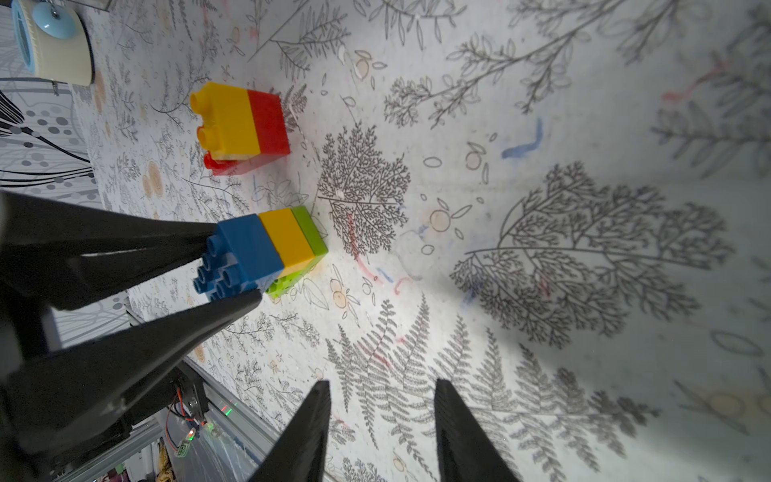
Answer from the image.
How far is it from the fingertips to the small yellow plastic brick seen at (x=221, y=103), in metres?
roughly 0.143 metres
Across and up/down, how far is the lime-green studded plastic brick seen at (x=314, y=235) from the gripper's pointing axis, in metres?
Aligning the claw with the lime-green studded plastic brick seen at (x=314, y=235) in the gripper's frame takes 0.040 metres to the left and 0.020 metres up.
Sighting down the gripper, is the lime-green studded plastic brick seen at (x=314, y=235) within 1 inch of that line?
No
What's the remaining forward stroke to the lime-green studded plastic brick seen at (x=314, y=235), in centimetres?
About 7.9 centimetres.
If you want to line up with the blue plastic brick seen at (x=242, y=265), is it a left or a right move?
left
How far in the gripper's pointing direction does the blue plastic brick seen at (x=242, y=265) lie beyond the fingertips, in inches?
The blue plastic brick seen at (x=242, y=265) is 1.7 inches ahead.
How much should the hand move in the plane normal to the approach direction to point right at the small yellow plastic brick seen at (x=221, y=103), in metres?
To center the small yellow plastic brick seen at (x=221, y=103) on the tool axis, the gripper moves 0.080 metres to the left and 0.085 metres up.
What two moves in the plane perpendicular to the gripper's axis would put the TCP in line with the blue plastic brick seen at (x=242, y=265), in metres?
To center the blue plastic brick seen at (x=242, y=265) on the tool axis, the gripper moves 0.065 metres to the left and 0.023 metres up.
